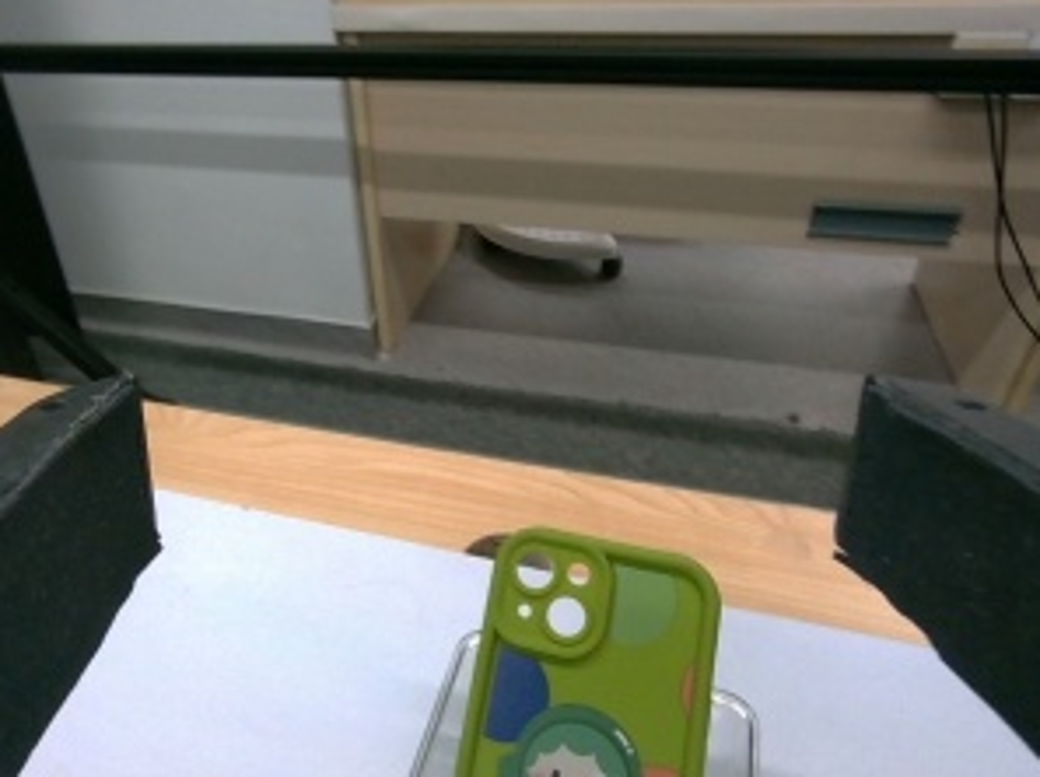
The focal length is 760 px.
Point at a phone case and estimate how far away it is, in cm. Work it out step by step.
Pixel: (590, 698)
Edges: (482, 649), (708, 677)
Apparent size = sqrt((708 - 482)**2 + (677 - 649)**2) = 228 px
Actual size ~ 7.3 cm
Distance from the camera = focal length * actual size / apparent size = 760 * 7.3 / 228 = 24.3 cm
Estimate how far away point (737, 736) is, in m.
0.238
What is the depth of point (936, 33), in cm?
105.0
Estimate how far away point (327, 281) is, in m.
1.630
